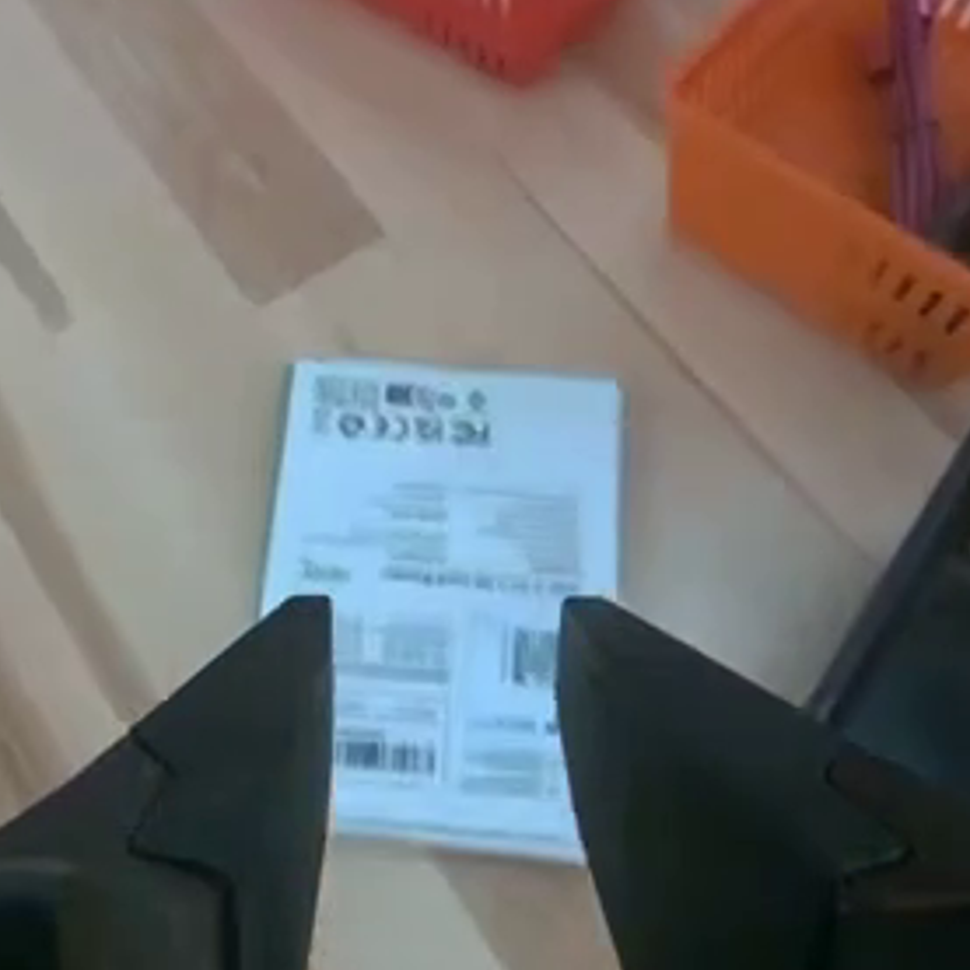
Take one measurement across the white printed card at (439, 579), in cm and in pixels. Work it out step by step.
True size: about 11.3 cm
Endpoints: (407, 839), (465, 373)
Size in pixels = sqrt((465 - 407)^2 + (839 - 373)^2) = 470 px
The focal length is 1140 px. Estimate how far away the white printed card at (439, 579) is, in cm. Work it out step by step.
Distance = focal length * true size / size in pixels = 1140 * 11.3 / 470 = 27.4 cm
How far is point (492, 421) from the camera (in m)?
0.28
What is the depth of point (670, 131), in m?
0.29
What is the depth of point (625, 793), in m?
0.09
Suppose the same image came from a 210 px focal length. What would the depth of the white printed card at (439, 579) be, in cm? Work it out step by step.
Distance = focal length * true size / size in pixels = 210 * 11.3 / 470 = 5.0 cm
